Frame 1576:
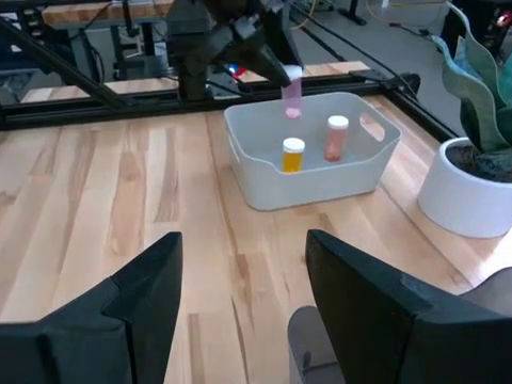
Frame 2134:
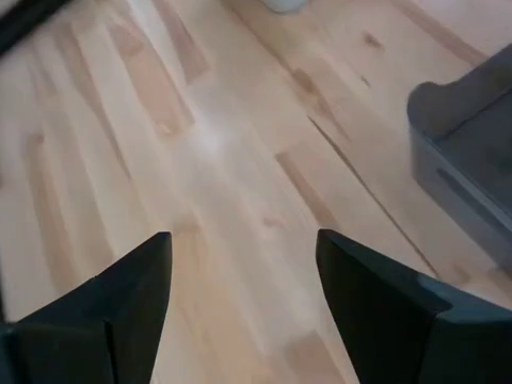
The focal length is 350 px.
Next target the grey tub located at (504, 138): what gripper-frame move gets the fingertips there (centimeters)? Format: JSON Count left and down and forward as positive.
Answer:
{"left_cm": -18.8, "down_cm": -0.6, "forward_cm": 14.0}
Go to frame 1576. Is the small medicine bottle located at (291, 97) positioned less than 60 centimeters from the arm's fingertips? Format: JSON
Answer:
{"value": true}
